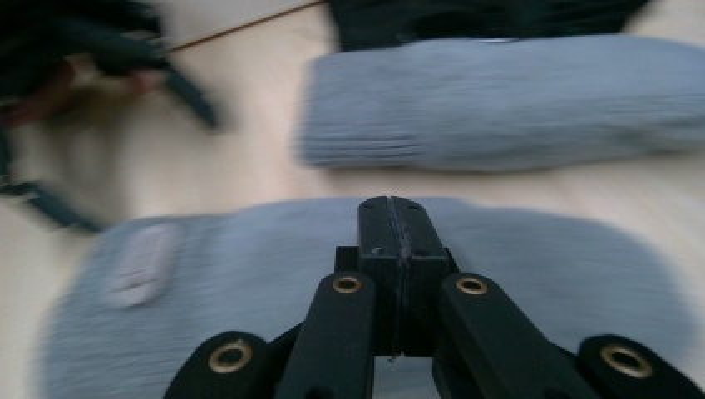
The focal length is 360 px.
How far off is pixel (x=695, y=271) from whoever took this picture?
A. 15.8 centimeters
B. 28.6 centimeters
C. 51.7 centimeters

A.

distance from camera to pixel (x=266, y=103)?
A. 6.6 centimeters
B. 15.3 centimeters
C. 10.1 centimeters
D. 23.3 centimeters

D.

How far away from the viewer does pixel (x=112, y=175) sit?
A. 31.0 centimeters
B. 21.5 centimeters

B.

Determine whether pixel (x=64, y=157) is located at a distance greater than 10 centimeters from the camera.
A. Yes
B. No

A.

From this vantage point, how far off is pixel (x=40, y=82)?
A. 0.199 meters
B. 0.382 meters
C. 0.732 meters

A.

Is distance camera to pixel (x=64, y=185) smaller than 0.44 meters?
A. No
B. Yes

B.

